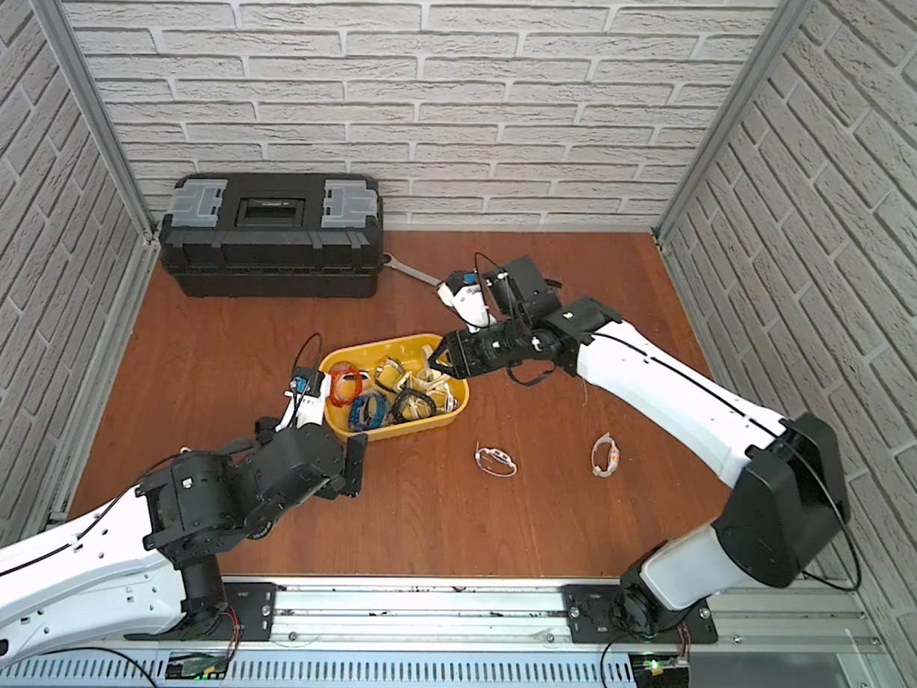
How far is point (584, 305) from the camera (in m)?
0.610
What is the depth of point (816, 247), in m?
0.830
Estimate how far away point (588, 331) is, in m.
0.578
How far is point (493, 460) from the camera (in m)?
0.891
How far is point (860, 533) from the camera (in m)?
0.763
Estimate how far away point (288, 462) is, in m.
0.491
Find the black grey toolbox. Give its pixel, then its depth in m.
(282, 234), 0.978 m
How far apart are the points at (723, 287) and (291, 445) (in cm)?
95.9
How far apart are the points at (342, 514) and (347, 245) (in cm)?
44.8
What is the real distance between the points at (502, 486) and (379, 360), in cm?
29.4
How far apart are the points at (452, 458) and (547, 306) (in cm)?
36.9
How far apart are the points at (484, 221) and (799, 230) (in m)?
0.587
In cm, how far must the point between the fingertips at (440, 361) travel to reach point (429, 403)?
10.9
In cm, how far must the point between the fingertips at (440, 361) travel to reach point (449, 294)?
11.6
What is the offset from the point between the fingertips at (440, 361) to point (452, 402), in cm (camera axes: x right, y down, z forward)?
2.9, 8.2, 8.9
